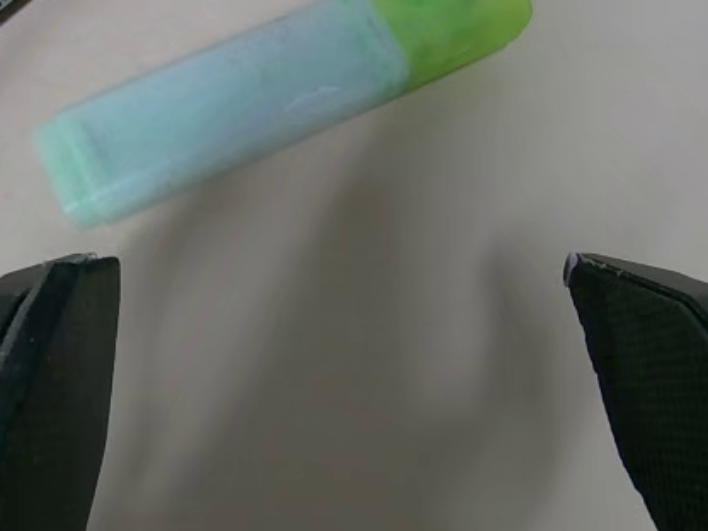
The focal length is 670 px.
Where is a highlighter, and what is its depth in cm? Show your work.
Position in the image: (393, 34)
Opposite edges: (262, 27), (309, 134)
Size in pixels = √((309 - 262)² + (134 - 27)²) = 117 px
Real size ≈ 2.5 cm
Distance from the camera = focal length · real size / size in pixels = 670 · 2.5 / 117 = 14.3 cm
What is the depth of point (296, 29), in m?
0.145
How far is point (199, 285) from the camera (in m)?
0.134
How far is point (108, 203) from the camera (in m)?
0.130
